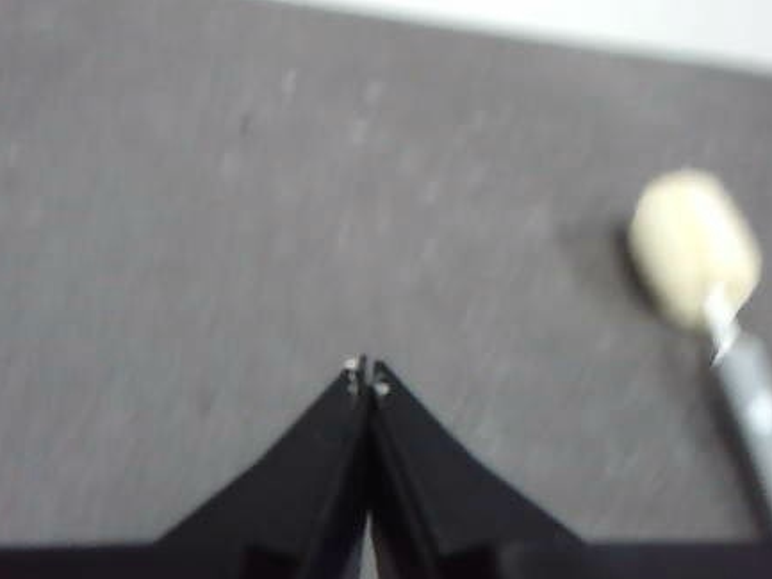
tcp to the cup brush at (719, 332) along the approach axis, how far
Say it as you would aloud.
two hundred thirty-five millimetres

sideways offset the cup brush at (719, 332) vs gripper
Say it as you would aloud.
right by one hundred seventy millimetres

